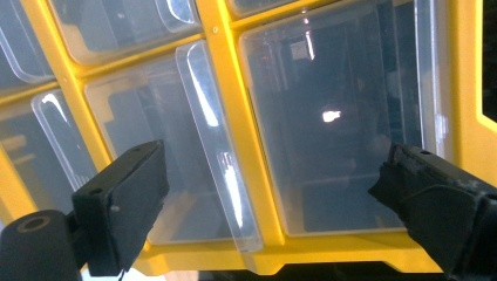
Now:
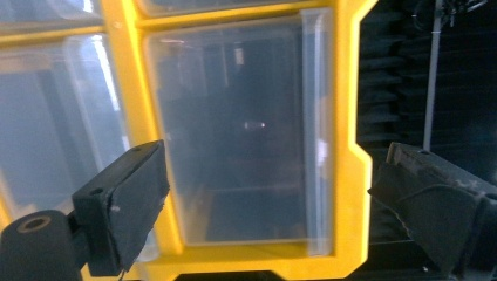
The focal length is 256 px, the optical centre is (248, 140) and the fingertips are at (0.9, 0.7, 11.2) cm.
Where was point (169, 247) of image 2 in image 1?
[272, 238]
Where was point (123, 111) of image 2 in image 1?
[224, 109]
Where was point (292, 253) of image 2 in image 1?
[404, 243]
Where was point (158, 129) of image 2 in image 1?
[256, 122]
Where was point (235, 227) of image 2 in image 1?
[336, 217]
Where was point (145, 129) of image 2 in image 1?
[245, 124]
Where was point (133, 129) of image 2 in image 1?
[233, 125]
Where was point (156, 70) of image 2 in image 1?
[251, 67]
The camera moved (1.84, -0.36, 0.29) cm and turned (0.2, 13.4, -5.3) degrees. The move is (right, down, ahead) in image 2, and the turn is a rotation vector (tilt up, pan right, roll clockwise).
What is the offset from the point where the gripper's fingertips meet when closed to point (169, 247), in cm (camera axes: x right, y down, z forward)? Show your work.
In image 1: (272, 238)
Lens distortion: small
With the camera's turn undone = (272, 238) rotated by (-0.2, -13.4, 5.3) degrees = (203, 239)
Parallax in x = 203 - 169 = 34 px
Pixels from centre = 203 - 248 = -45 px
Depth = (focal length × move right - pixels from centre × move ahead) / parallax = (256 × 1.84 - (-45) × 0.29) / 34 = (471.04 - (-13.05)) / 34 = 484.09 / 34 = 14.2 cm
Right of the camera = (x - centre x) × depth / focal length = (169 - 248) × 14.2 / 256 = -4.4 cm
Down from the camera = (y - centre y) × depth / focal length = (247 - 140) × 14.2 / 256 = 5.9 cm
From the fingertips = (right, down, depth) - fingertips = (-4.4, 5.9, 14.2) - (0.9, 0.7, 11.2) = (-5.3, 5.2, 3.0) cm
Between the fingers? no
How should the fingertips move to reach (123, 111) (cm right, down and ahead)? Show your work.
In image 1: (224, 109)
Lens distortion: small
With the camera's turn undone = (224, 109) rotated by (-0.2, -13.4, 5.3) degrees = (164, 103)
Parallax in x = 164 - 123 = 41 px
Pixels from centre = 164 - 248 = -84 px
Depth = (focal length × move right - pixels from centre × move ahead) / parallax = (256 × 1.84 - (-84) × 0.29) / 41 = (471.04 - (-24.36)) / 41 = 495.4 / 41 = 12.1 cm
Right of the camera = (x - centre x) × depth / focal length = (123 - 248) × 12.1 / 256 = -5.9 cm
Down from the camera = (y - centre y) × depth / focal length = (111 - 140) × 12.1 / 256 = -1.4 cm
From the fingertips = (right, down, depth) - fingertips = (-5.9, -1.4, 12.1) - (0.9, 0.7, 11.2) = (-6.8, -2.1, 0.9) cm
Between the fingers? no
